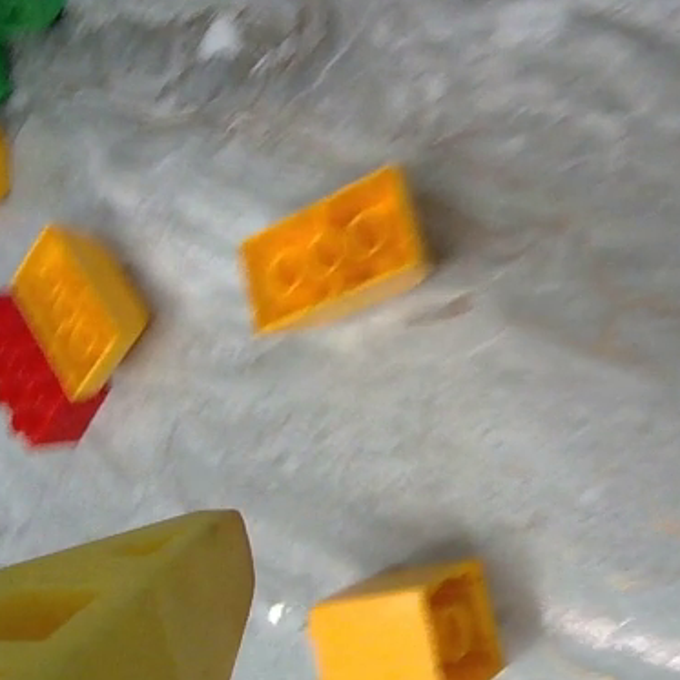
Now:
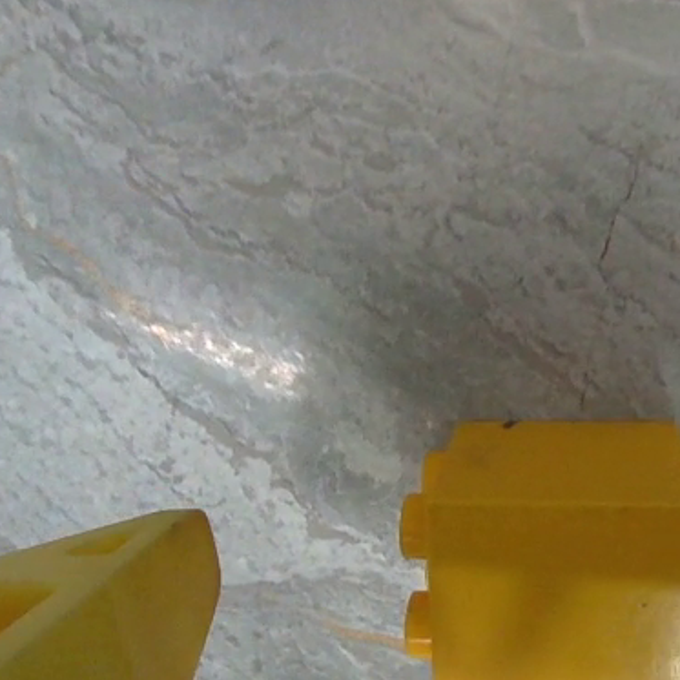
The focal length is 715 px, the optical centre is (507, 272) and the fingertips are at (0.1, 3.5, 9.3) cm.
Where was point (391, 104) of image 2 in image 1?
[321, 405]
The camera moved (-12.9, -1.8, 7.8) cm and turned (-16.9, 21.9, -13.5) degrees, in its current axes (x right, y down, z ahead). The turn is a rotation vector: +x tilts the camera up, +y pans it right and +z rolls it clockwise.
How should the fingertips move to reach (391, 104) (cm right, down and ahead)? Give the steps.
Match in image 1: (321, 405)
Lens distortion: small
With the camera's turn undone = (321, 405) rotated by (16.9, -21.9, 13.5) degrees = (-26, 103)
Shift in x = -26 - 391 = -417 px
Pixels from centre = -26 - 507 = -533 px
Depth = (focal length × move right - pixels from centre × move ahead) / shift = (715 × (-12.9) - (-533) × 7.8) / (-417) = (-9223.5 - (-4157.4)) / (-417) = -5066.1 / (-417) = 12.1 cm
Right of the camera = (x - centre x) × depth / focal length = (391 - 507) × 12.1 / 715 = -2.0 cm
Down from the camera = (y - centre y) × depth / focal length = (104 - 272) × 12.1 / 715 = -2.8 cm
From the fingertips = (right, down, depth) - fingertips = (-2.0, -2.8, 12.1) - (0.1, 3.5, 9.3) = (-2.1, -6.3, 2.8) cm
Between the fingers? no
